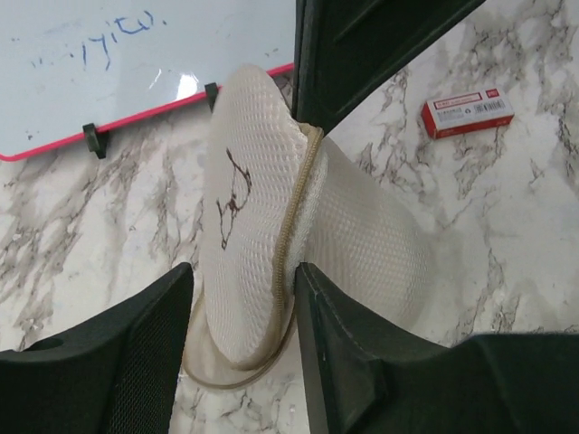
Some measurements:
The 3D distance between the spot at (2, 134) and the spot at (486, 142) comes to 52.3 centimeters.
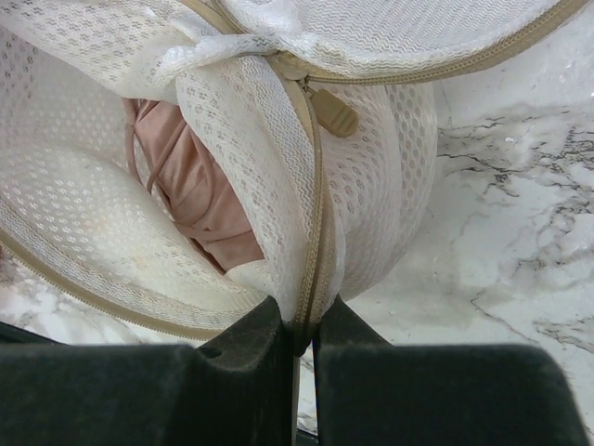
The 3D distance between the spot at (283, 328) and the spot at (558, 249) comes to 15.5 centimeters.
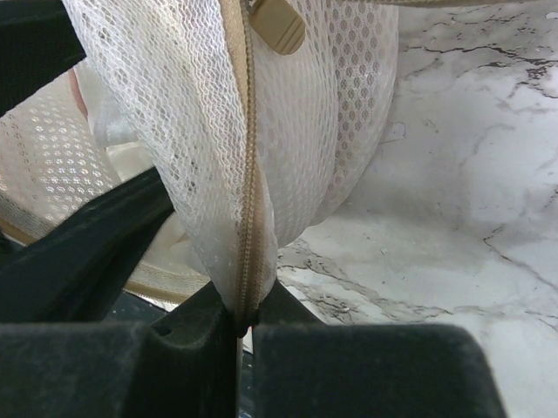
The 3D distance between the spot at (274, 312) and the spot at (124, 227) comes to 4.6 centimeters.
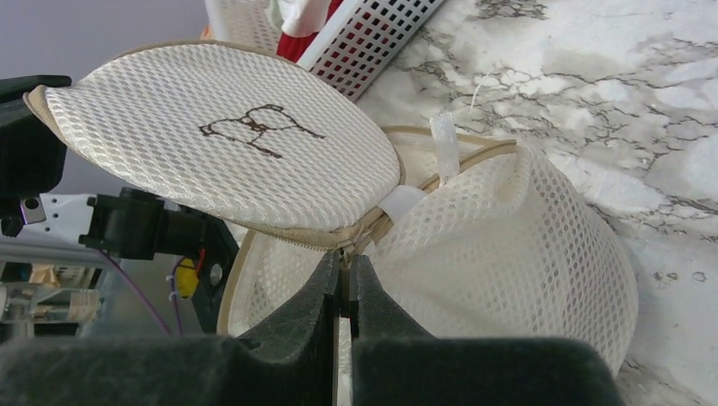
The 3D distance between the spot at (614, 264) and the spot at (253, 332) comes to 20.1 centimeters.
